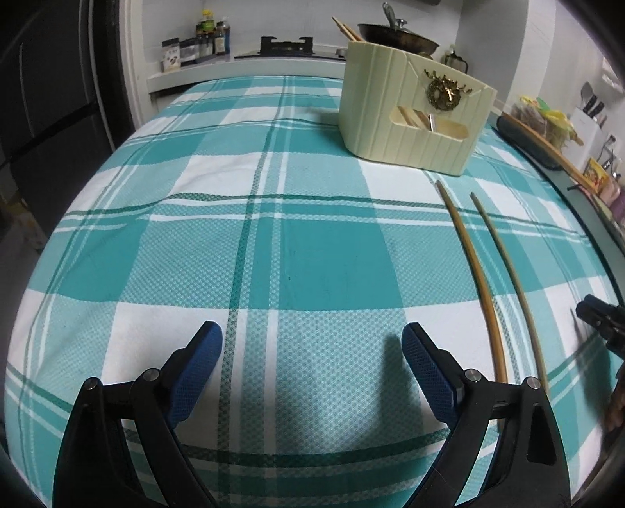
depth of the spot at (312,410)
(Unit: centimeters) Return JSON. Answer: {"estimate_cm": 9.5}
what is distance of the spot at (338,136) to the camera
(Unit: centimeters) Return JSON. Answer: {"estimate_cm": 26.6}
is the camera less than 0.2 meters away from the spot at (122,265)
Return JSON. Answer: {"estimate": true}
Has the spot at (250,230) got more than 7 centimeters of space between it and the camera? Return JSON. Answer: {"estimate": true}
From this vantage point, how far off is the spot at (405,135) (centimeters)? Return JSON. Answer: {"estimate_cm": 20.6}
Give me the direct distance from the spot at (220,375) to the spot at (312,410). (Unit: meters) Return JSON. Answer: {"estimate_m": 0.047}
